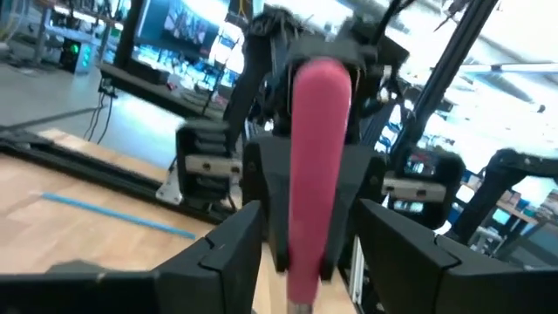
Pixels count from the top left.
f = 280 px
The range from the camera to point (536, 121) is 3700 millimetres.
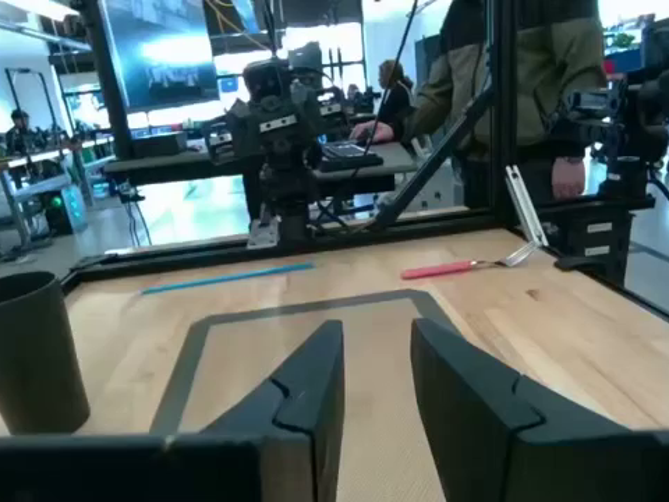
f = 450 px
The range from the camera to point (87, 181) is 5089 millimetres.
